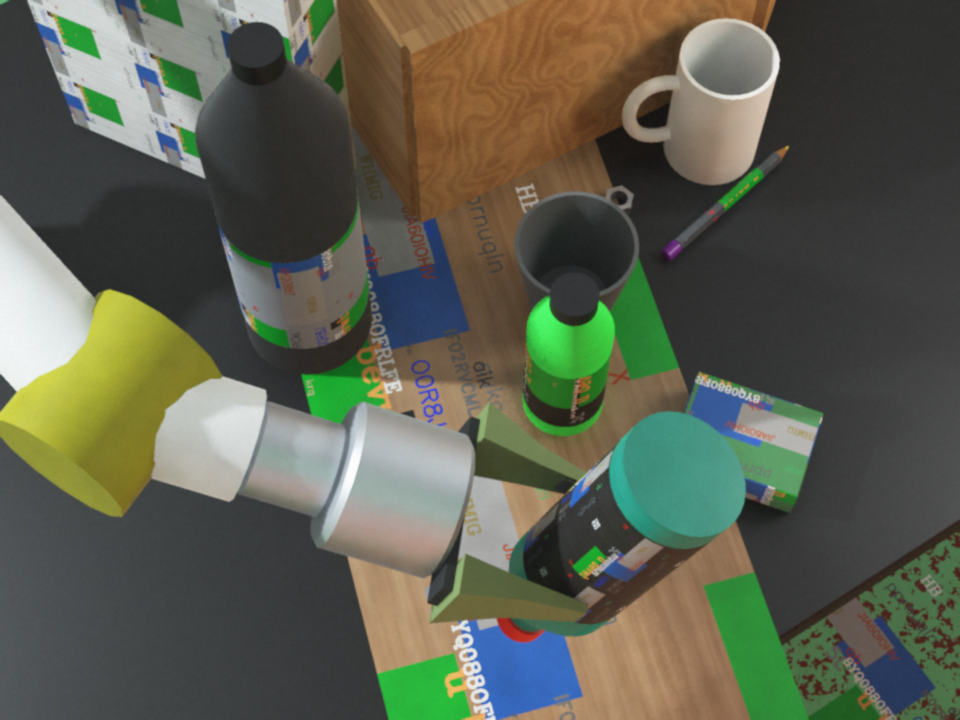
Has the mug at column 705, row 118 got more than 1600 mm of space between it and the camera?
=> No.
Estimate how far from the lens the bottle at column 286, row 205 is. Report lengths in mm. Number only.
=> 915
What's the distance to the pencil at column 722, row 205 from the camera position in mm? Number only.
=> 1162
how far is the mug at column 705, row 118 from the pencil at column 722, row 205 in real life
Report lengths in mm. Number only.
=> 78
What's the z-distance of pixel column 899, row 115 from the camera in mm? Number only.
=> 1208
Give me the range from the camera to the cup at column 576, row 244. Report lengths in mm. Number only.
=> 1126
In the actual world, pixel column 377, row 400 is how far from the bottle at column 286, row 205 in mm? Number only.
=> 224
